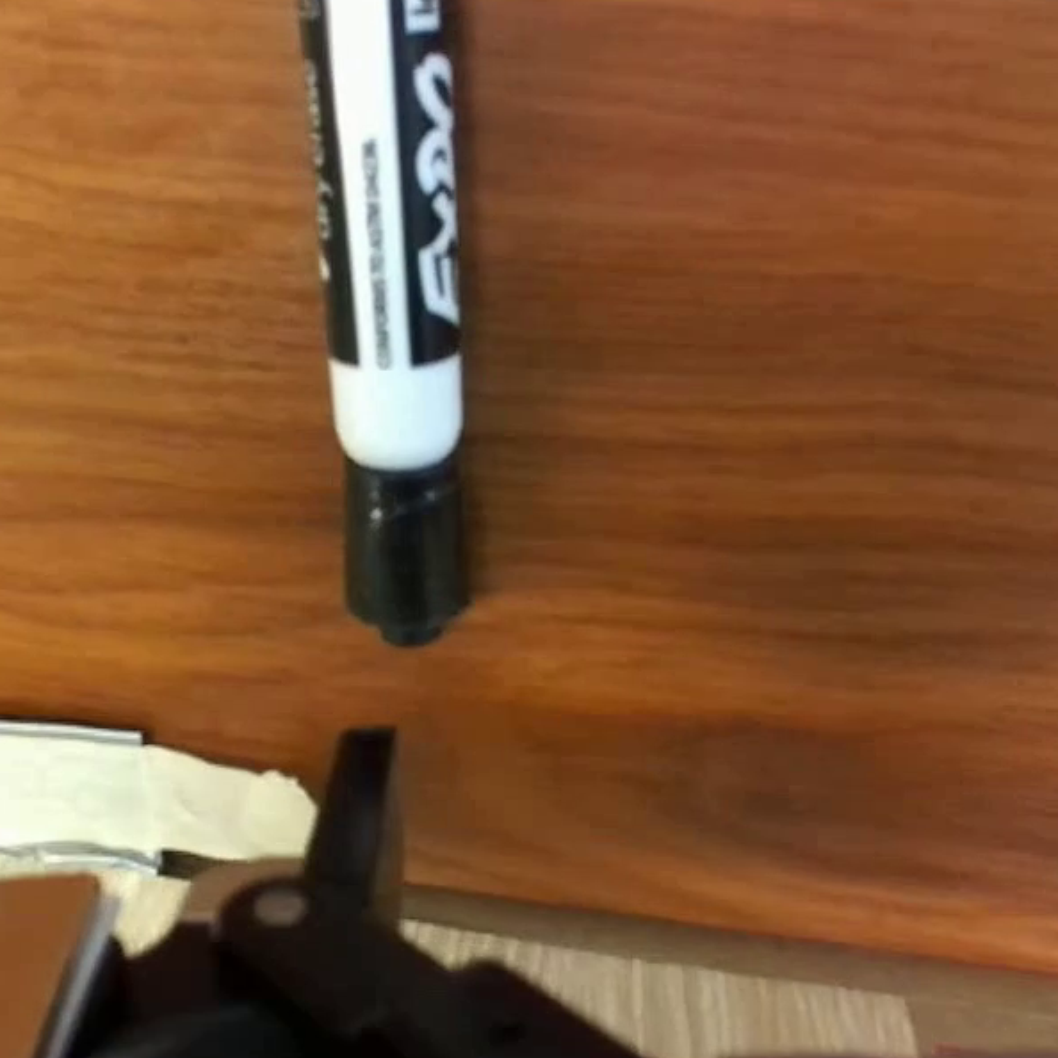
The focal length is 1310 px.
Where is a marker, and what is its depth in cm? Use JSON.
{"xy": [378, 65], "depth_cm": 14.8}
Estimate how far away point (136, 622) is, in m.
0.202
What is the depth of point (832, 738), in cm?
19.8
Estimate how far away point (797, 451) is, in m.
0.178
